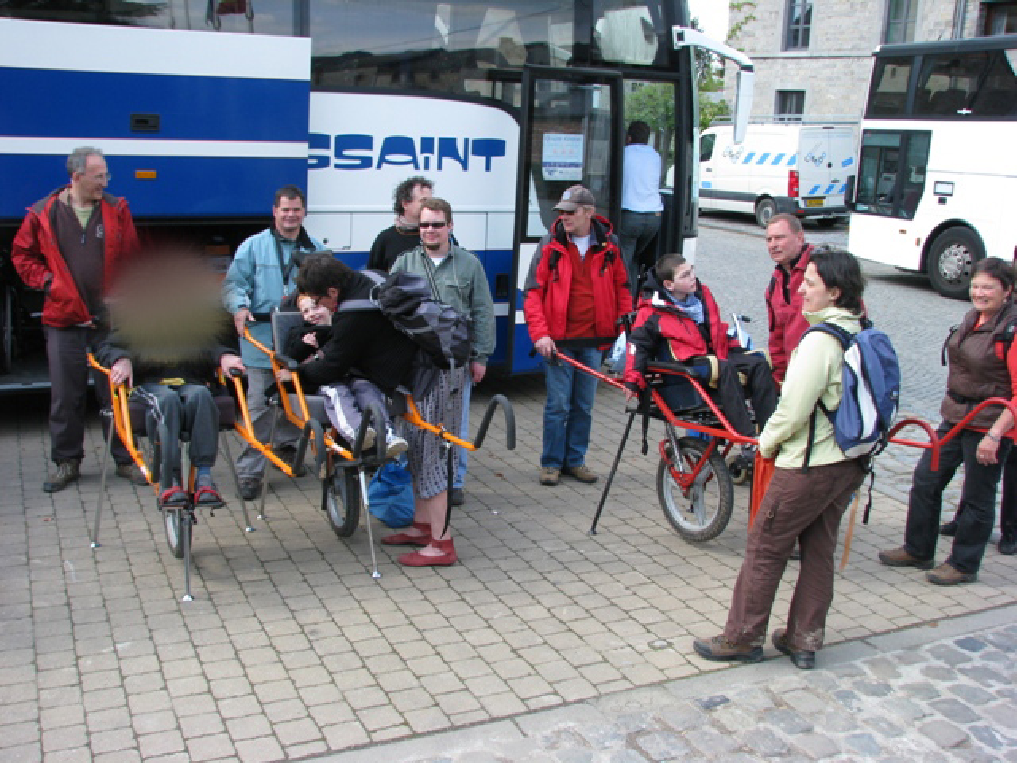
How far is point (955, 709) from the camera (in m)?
4.291
